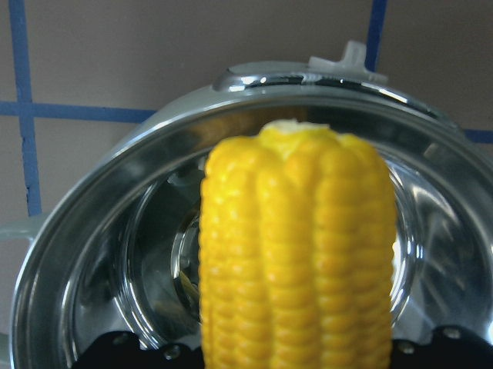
Input: What forward advance puts the fingertips level with the pot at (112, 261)?
Output: About 0.039 m.
Input: I need the distance between the fingertips and the corn.
Output: Something like 0.082 m.
Input: What vertical jog, in the end effector's frame, puts the fingertips in line with the pot?
Output: That's 0.011 m up, gripper frame.
Input: How far across, left or right, is the pot from the jaws?
Output: My estimate is 0.088 m left.
